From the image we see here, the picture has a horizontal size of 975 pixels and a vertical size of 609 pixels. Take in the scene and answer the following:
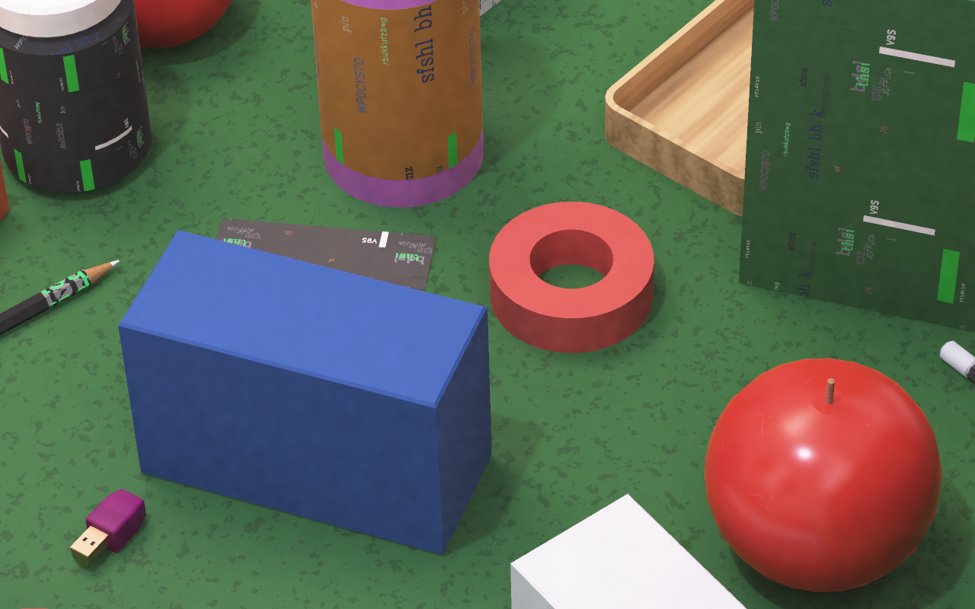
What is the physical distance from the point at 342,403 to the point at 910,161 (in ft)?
0.750

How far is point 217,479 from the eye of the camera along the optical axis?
1105 millimetres

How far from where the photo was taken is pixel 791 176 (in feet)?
3.716

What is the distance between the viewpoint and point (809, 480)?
1.024m

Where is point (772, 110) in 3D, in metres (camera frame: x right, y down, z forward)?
(0.104, -0.071, 1.112)

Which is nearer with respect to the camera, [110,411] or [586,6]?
[110,411]

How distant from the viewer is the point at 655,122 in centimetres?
124.1

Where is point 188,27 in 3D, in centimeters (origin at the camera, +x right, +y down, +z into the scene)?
(-12.3, -11.4, 125.6)

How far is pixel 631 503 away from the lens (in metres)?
1.056

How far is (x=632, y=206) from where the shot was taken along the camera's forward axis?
1.212 m

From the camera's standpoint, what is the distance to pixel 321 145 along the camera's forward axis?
124.0 centimetres

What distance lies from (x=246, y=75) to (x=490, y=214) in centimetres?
13.2

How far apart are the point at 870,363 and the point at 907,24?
147 mm

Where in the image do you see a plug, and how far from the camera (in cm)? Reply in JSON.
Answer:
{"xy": [110, 526], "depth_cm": 108.6}

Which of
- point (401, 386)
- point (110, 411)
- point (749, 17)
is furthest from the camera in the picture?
point (749, 17)

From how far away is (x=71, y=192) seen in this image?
121.5 cm

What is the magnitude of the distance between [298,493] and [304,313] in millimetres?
71

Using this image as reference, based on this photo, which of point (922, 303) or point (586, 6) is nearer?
point (922, 303)
